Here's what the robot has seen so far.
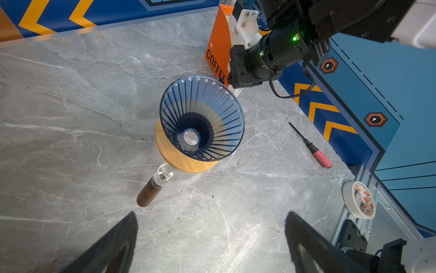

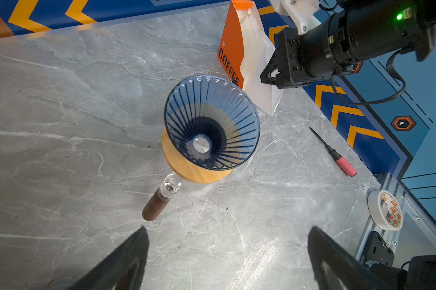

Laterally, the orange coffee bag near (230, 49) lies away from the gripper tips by 0.8 centimetres to the right.
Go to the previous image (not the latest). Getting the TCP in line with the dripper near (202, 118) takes 1.3 centimetres to the left and 0.8 centimetres up.
